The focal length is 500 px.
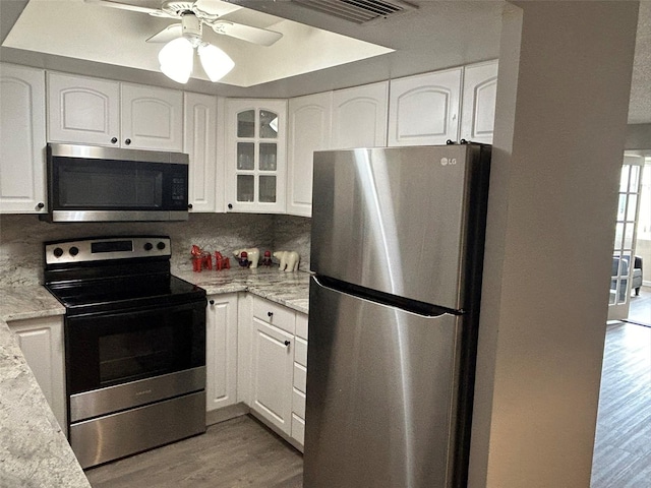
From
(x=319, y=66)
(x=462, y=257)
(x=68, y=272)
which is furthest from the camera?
(x=68, y=272)

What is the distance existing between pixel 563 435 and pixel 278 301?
149cm

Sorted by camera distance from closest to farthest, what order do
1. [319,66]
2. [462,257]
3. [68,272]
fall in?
[462,257] < [319,66] < [68,272]

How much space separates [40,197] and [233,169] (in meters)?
1.11

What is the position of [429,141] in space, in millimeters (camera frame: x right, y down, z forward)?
(488, -478, 2355)

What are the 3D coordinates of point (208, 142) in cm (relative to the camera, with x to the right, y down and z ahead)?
(-73, -63, 312)

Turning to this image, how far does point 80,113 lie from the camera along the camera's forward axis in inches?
104

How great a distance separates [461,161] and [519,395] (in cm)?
80

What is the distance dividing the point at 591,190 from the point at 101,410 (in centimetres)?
247

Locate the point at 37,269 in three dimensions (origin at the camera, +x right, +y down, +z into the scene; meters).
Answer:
(-1.64, 0.15, 2.87)

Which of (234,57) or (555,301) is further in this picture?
(234,57)

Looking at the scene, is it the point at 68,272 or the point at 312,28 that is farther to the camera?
the point at 68,272

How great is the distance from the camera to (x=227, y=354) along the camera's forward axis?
9.95 feet

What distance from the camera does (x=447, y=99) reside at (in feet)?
7.43

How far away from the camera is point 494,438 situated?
1.61 metres

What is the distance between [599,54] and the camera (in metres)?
1.71

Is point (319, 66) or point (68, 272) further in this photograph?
point (68, 272)

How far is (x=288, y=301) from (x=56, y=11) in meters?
1.74

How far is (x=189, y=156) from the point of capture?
9.98ft

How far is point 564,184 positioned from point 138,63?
6.58 ft

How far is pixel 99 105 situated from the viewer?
8.82ft

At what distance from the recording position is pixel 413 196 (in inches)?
65.5

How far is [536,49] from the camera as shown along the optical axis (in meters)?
1.51
